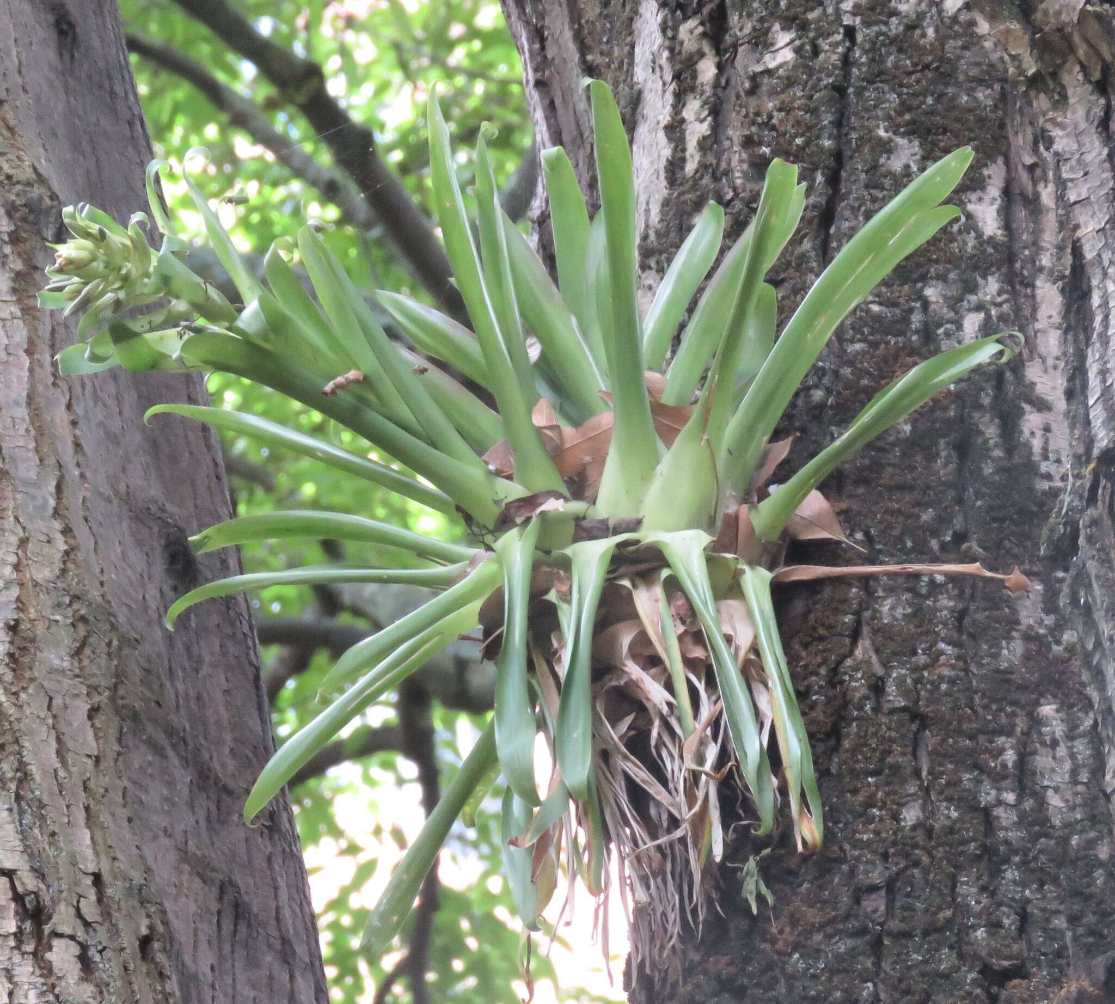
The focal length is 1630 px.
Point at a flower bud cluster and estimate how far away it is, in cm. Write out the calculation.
Pixel: (102, 262)
Opposite edges: (65, 314), (136, 213)
Size in pixels = sqrt((136 - 65)**2 + (314 - 213)**2) = 123 px
Actual size ~ 8.1 cm
Distance = focal length * actual size / size in pixels = 1630 * 8.1 / 123 = 107.3 cm
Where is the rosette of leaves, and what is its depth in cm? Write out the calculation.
Pixel: (552, 496)
Opposite edges: (157, 169), (820, 845)
Size in pixels = sqrt((820 - 157)**2 + (845 - 169)**2) = 947 px
Actual size ~ 68.2 cm
Distance = focal length * actual size / size in pixels = 1630 * 68.2 / 947 = 117.4 cm
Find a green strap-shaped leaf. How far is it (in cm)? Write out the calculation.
Pixel: (625, 322)
Opposite edges: (602, 80), (632, 515)
Size in pixels = sqrt((632 - 602)**2 + (515 - 80)**2) = 436 px
Actual size ~ 30.7 cm
Distance = focal length * actual size / size in pixels = 1630 * 30.7 / 436 = 114.8 cm
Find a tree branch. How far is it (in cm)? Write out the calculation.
Pixel: (261, 130)
Opposite edges: (129, 32), (377, 222)
Size in pixels = sqrt((377 - 129)**2 + (222 - 32)**2) = 312 px
Actual size ~ 56.0 cm
Distance = focal length * actual size / size in pixels = 1630 * 56.0 / 312 = 292.6 cm
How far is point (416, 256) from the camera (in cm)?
262.4
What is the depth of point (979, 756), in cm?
114.1
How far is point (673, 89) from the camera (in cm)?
142.0
